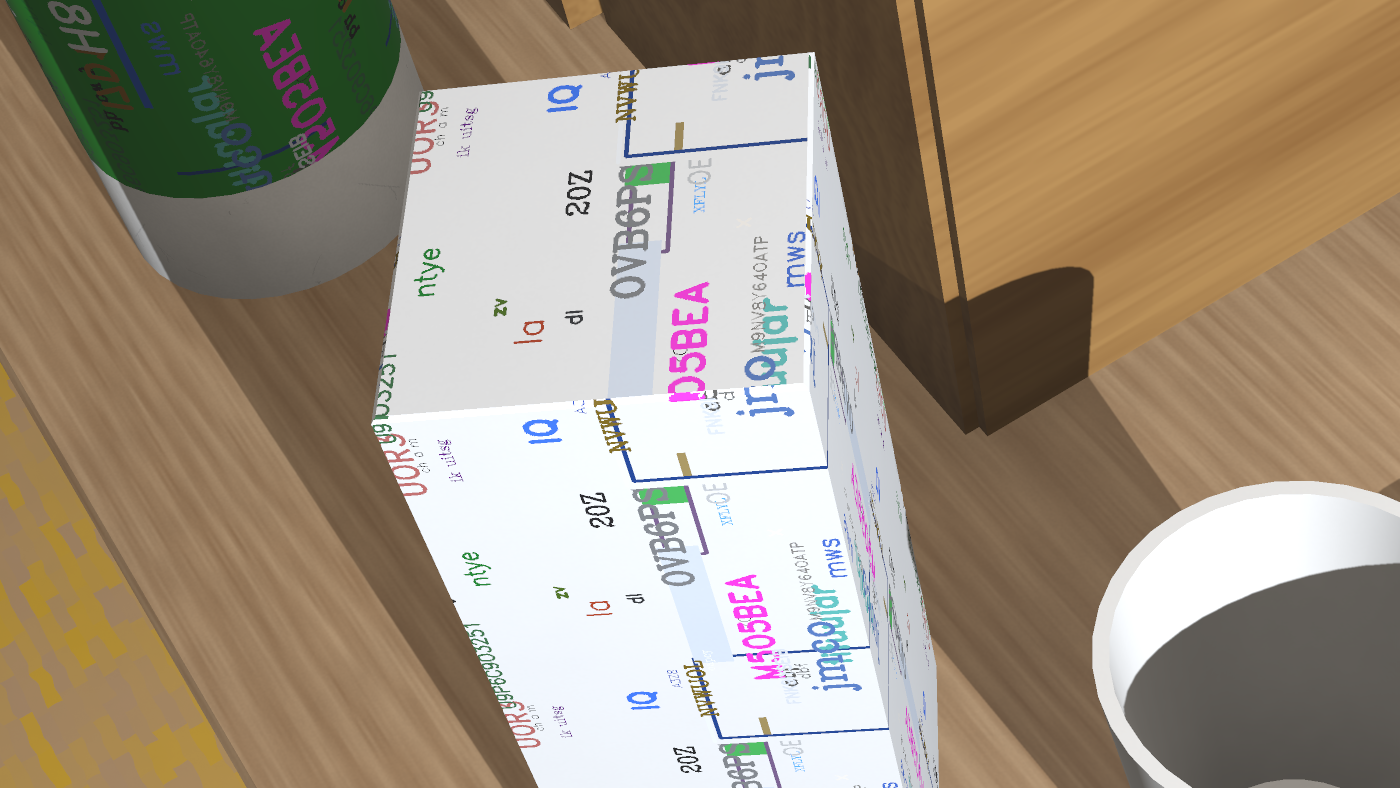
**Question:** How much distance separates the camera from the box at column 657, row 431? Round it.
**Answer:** Approximately 0.39 metres.

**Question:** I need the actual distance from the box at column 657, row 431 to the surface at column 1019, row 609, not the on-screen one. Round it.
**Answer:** Approximately 0.21 metres.

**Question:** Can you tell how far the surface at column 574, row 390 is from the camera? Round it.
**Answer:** Approximately 0.38 metres.

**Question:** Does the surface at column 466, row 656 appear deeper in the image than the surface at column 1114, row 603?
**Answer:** Yes.

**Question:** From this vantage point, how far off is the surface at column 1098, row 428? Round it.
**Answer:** Approximately 0.60 metres.

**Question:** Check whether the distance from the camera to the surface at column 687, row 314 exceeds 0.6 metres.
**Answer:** No.

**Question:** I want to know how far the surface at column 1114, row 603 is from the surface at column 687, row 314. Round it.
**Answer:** Approximately 0.12 metres.

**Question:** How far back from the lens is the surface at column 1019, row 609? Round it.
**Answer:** Approximately 0.58 metres.

